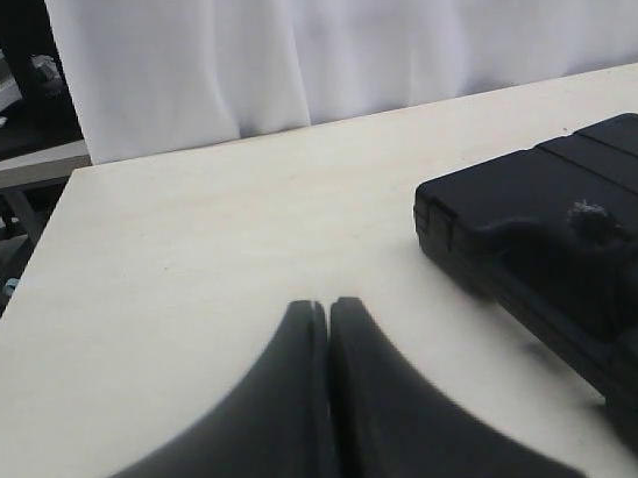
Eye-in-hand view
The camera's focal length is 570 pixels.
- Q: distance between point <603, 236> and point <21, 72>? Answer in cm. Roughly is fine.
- It comes to 75 cm.
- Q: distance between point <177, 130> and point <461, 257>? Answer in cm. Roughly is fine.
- It comes to 41 cm.
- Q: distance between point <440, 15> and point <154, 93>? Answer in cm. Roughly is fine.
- It comes to 33 cm.
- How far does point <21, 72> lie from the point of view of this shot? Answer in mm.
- It's 769 mm away.
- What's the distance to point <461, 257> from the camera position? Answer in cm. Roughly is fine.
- It's about 39 cm away.
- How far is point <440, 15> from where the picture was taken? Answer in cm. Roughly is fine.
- Roughly 63 cm from the viewpoint.
